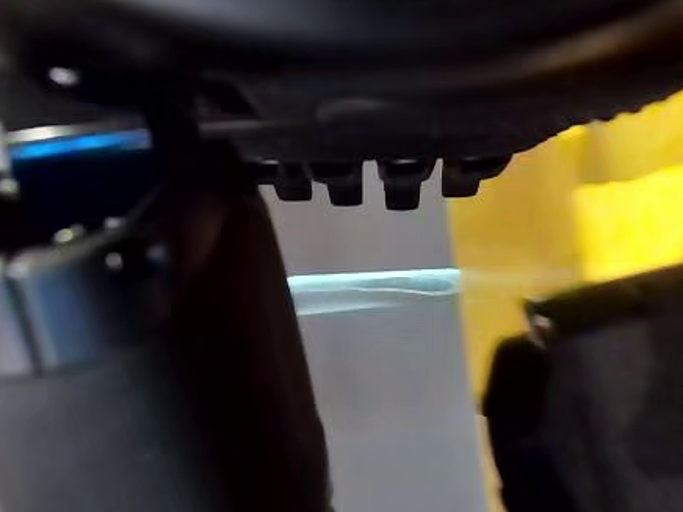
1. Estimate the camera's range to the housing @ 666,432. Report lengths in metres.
Somewhere near 0.089 metres.
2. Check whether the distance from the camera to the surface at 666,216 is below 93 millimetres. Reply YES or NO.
NO.
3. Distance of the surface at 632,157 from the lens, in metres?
It's roughly 0.190 metres from the lens.
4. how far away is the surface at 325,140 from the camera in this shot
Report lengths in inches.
2.7 inches, roughly.
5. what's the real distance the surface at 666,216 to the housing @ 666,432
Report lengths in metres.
That's roughly 0.123 metres.
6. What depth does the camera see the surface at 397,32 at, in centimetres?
I'd estimate 5.3 centimetres.
